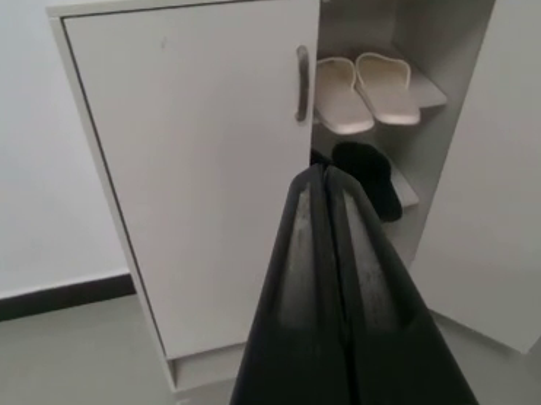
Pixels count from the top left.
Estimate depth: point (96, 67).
48.1 cm
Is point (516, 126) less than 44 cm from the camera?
nope
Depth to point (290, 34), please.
51.5 cm
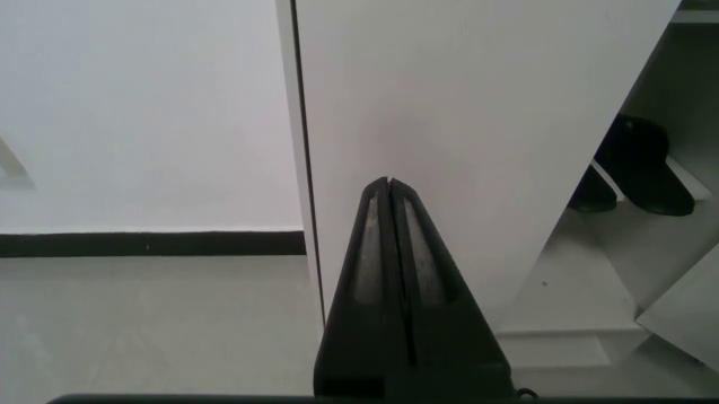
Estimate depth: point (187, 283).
79.2 cm
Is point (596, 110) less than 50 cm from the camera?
yep
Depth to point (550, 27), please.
25.1 cm
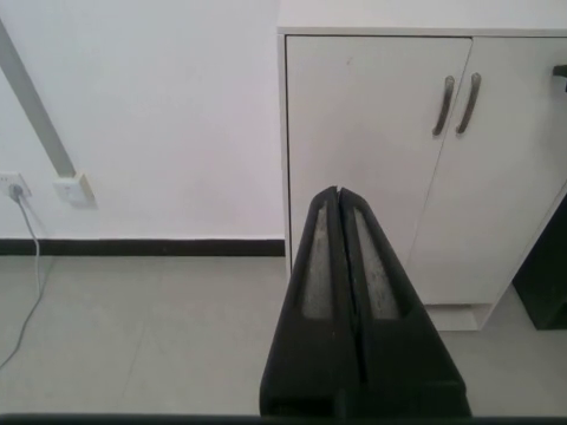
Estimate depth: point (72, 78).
90.7 cm
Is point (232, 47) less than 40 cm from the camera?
nope
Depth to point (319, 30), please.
51.7 cm
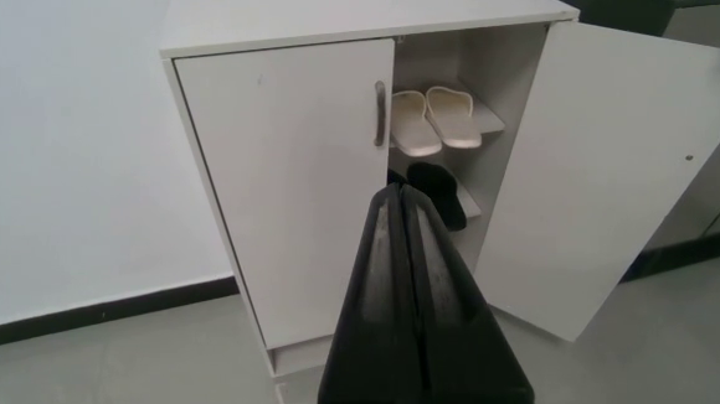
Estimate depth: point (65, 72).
70.6 cm
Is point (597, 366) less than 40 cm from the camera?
nope
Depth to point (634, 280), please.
124.2 cm
